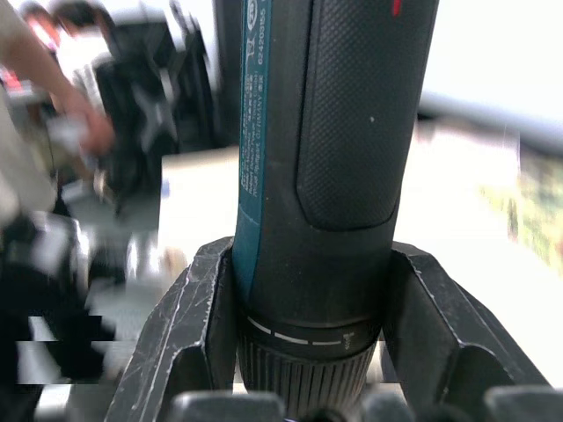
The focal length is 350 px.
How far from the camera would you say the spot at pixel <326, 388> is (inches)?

3.2 in

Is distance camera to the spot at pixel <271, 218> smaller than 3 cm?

No

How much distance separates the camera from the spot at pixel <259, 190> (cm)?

6.6 cm

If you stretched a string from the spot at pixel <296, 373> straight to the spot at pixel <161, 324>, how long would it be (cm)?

3.4 cm

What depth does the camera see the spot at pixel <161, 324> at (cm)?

6.1 cm

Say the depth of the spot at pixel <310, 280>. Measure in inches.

2.7 in

